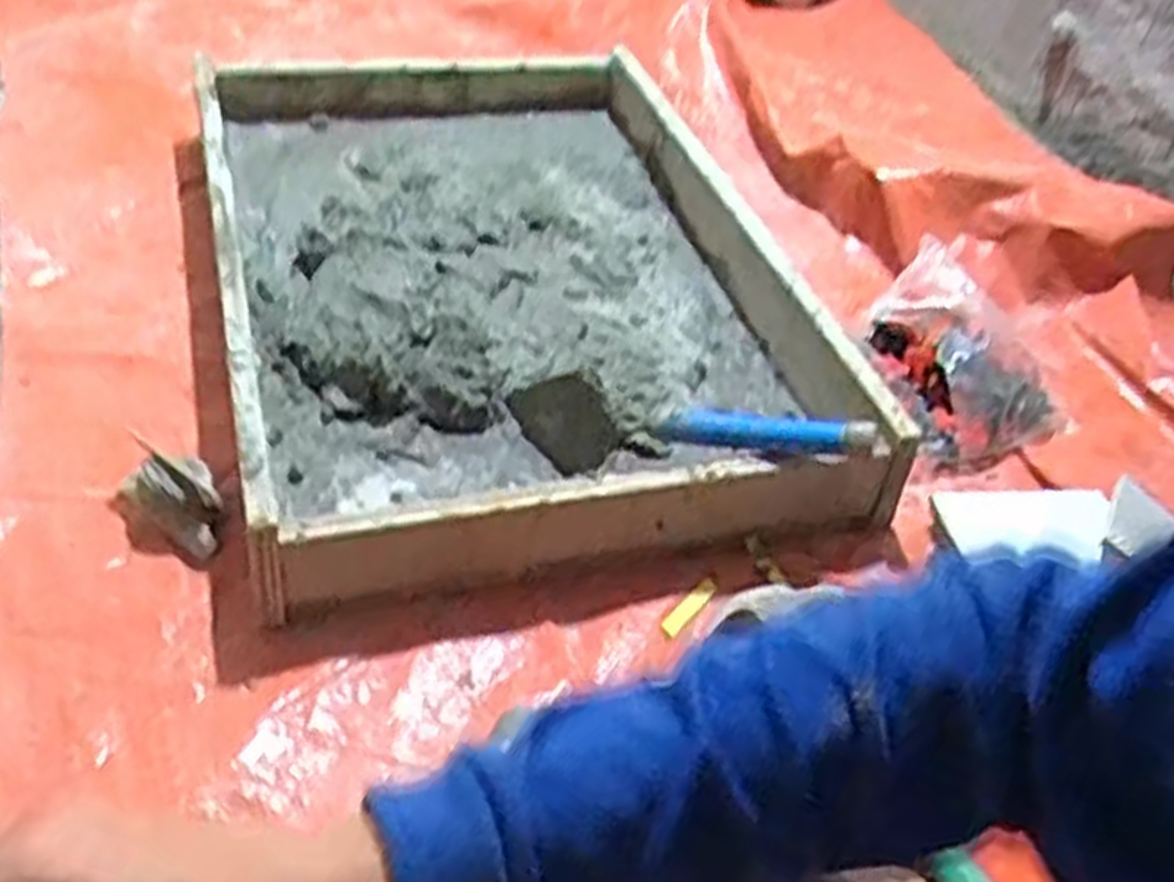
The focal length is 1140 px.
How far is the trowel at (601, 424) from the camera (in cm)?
90.5
